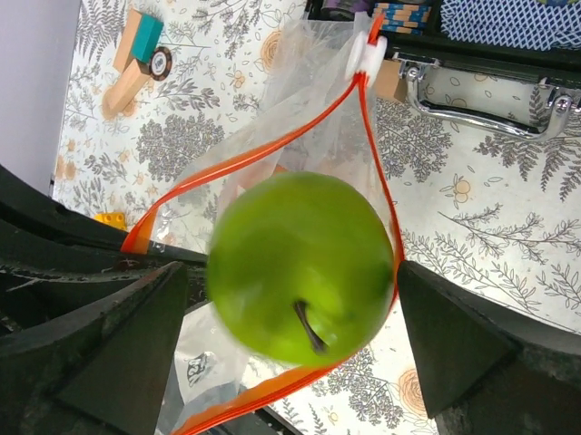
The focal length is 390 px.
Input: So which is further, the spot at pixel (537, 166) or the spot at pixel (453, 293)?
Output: The spot at pixel (537, 166) sits farther back.
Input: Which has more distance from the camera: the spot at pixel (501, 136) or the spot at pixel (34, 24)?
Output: The more distant is the spot at pixel (34, 24).
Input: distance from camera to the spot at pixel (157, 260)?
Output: Estimated at 17.4cm.
